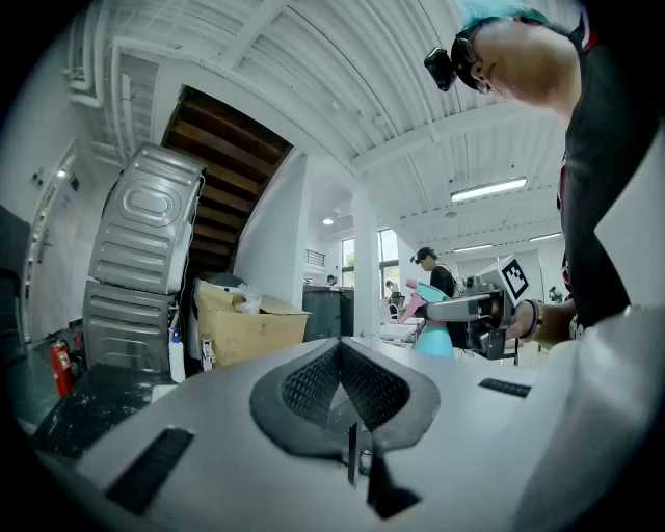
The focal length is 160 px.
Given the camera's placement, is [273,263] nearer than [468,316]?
No

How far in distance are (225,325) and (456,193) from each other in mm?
2881

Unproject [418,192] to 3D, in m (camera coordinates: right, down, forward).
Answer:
(1.452, -1.230, 2.404)

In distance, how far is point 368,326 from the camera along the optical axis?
64.63 inches

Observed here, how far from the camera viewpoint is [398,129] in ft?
4.434

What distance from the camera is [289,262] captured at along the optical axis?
128.3 centimetres

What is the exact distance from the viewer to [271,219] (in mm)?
1710

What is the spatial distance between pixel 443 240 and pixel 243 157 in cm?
537.4

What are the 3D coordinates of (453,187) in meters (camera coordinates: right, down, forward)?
(1.913, -1.223, 2.024)

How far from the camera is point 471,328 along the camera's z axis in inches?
7.62

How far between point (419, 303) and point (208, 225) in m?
2.480

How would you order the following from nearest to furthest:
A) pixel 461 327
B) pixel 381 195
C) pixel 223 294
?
pixel 461 327, pixel 223 294, pixel 381 195

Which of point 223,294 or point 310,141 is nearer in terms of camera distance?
point 223,294

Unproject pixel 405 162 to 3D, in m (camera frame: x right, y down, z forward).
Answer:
(0.972, -1.378, 1.819)

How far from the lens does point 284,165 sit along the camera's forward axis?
6.108 ft

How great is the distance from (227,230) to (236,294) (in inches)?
53.53

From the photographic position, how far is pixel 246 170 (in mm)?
1510

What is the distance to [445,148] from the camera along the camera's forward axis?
144.3 cm

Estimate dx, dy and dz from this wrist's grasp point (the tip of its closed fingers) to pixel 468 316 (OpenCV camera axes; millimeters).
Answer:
(172, 18, 58)

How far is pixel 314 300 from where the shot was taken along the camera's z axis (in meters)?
1.495

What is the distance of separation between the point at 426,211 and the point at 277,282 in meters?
3.189

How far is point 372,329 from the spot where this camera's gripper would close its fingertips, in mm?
1687

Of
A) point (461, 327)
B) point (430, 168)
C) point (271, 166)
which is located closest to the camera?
point (461, 327)

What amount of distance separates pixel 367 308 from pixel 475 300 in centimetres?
160.3

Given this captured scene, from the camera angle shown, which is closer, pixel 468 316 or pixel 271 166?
pixel 468 316

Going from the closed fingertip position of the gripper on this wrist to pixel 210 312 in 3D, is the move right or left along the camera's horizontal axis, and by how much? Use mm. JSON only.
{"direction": "left", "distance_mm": 581}

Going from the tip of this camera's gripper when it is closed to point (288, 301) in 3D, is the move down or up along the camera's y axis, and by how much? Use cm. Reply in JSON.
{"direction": "down", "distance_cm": 25.0}
